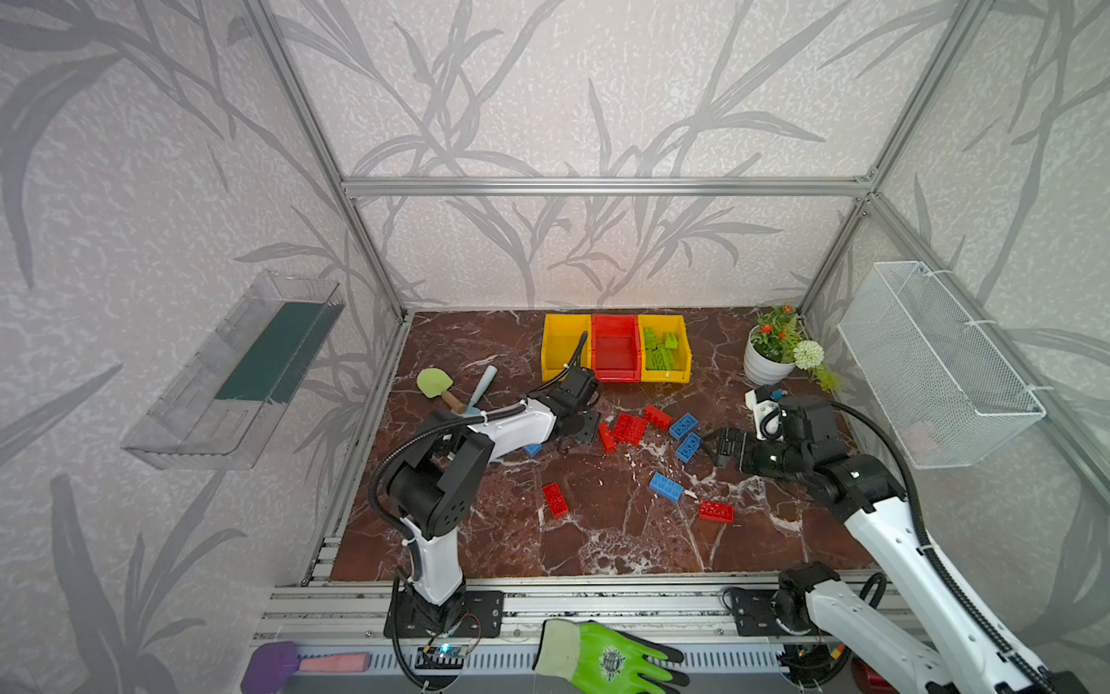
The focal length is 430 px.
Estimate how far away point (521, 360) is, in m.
1.122
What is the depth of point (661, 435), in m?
0.982
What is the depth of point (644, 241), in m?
1.106
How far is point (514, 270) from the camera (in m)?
1.168
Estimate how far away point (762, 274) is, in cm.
118.8
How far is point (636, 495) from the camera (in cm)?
89.0
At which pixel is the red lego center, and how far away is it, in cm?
(629, 428), 96.8 cm
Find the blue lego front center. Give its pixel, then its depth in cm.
(666, 487), 88.6 cm
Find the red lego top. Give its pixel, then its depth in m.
(654, 415), 0.986 m
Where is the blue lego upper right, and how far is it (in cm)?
(679, 429), 96.6 cm
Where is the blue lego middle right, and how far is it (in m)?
(687, 450), 0.934 m
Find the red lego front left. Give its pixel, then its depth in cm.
(553, 494), 87.3 cm
